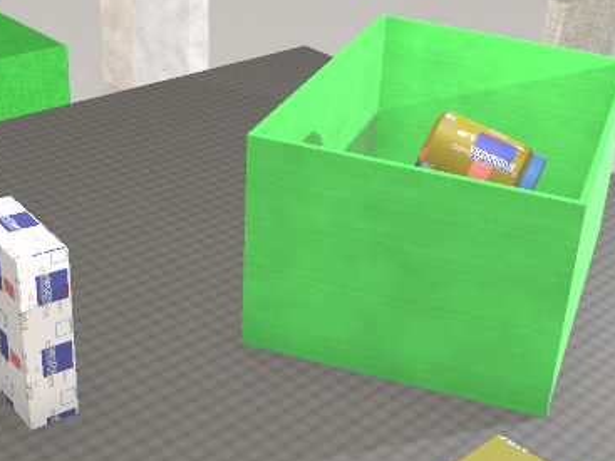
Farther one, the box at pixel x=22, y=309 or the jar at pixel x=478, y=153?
jar
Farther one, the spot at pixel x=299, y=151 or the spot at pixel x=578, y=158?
spot at pixel x=578, y=158
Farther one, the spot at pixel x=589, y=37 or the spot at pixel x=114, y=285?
spot at pixel x=589, y=37
